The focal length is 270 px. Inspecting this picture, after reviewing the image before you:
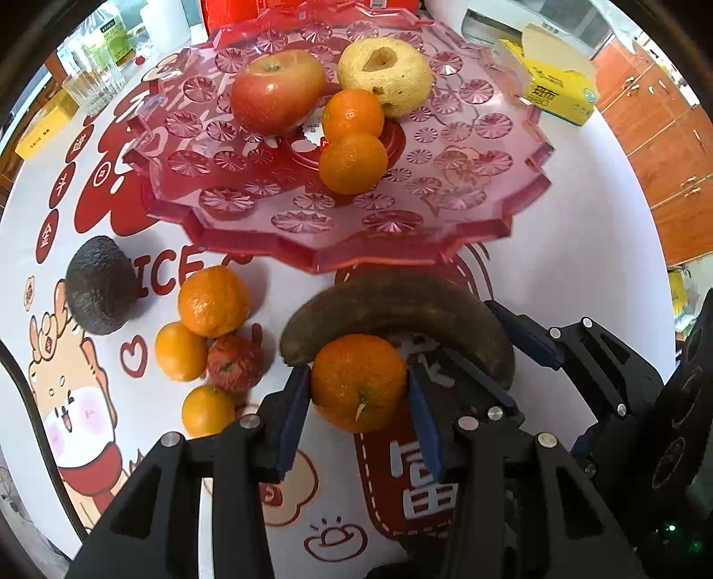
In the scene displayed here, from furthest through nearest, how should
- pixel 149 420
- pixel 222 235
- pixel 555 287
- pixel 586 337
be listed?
1. pixel 555 287
2. pixel 149 420
3. pixel 586 337
4. pixel 222 235

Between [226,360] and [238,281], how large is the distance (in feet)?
0.13

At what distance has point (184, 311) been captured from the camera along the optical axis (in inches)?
4.74

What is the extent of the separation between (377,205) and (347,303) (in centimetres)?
5.7

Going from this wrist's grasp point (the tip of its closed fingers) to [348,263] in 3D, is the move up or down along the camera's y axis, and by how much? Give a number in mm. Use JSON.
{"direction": "up", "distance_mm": 48}

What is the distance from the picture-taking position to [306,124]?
6.96 inches

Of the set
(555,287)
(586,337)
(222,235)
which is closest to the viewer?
(222,235)

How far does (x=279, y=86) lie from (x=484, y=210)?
0.14 metres

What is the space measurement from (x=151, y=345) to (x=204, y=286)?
77mm

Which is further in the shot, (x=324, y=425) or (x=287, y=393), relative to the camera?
(x=324, y=425)

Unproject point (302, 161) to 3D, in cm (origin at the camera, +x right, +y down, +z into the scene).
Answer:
(-3.7, -9.9, 17.4)

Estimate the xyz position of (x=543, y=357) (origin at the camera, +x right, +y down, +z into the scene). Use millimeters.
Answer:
(105, 31, 124)

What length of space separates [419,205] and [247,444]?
0.436 ft

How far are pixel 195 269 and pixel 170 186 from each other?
0.221 feet

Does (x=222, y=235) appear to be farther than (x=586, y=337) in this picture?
No

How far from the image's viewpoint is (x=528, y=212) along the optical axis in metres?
0.19

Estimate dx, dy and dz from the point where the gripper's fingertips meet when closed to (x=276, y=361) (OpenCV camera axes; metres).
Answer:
(-0.046, 0.000, 0.023)

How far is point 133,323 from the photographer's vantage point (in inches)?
5.76

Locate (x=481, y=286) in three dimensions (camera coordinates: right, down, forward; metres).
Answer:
(0.087, -0.011, 0.173)

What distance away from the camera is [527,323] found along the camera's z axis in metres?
0.13

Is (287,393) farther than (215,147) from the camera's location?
No

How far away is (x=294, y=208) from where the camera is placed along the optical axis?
0.434ft

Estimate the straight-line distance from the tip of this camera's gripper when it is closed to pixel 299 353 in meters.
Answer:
0.03

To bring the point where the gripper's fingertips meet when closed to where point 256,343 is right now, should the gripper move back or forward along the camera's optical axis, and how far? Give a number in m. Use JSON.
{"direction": "forward", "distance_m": 0.023}

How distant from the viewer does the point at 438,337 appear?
13.5cm

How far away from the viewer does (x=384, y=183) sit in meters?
0.16

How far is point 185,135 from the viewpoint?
0.13m
